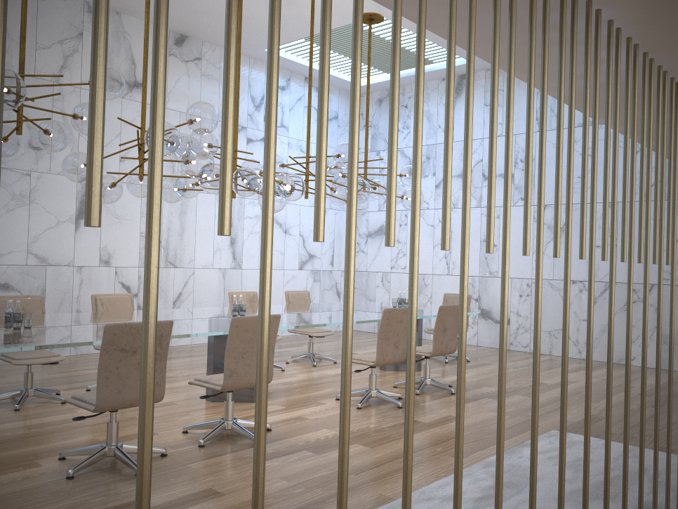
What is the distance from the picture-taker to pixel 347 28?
979cm

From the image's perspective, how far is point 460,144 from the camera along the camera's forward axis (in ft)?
37.9

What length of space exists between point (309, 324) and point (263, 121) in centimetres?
638

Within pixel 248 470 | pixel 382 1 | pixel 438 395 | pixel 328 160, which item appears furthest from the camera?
pixel 328 160

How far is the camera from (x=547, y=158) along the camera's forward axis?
1041cm

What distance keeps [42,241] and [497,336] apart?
741cm

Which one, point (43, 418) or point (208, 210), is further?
point (208, 210)

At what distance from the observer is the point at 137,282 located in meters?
9.49

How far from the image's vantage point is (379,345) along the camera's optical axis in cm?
609

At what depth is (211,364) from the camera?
6212mm

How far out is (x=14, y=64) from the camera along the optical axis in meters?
8.12

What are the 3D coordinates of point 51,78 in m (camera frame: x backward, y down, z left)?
(-8.48, -2.38, 3.90)

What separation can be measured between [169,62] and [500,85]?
18.6 ft

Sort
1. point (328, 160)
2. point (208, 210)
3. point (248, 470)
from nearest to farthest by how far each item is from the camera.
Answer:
1. point (248, 470)
2. point (328, 160)
3. point (208, 210)

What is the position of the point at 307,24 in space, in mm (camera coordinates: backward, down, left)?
(-9415, -3473, 483)

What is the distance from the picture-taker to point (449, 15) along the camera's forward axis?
1633mm

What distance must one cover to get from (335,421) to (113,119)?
5966mm

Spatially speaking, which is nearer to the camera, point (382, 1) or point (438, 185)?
point (382, 1)

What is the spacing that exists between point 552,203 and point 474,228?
1.51m

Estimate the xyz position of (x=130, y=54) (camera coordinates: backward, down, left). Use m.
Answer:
(-9.34, -2.99, 3.11)

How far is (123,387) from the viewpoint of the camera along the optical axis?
13.4 feet

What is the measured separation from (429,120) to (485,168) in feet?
5.24

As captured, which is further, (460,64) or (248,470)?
(460,64)
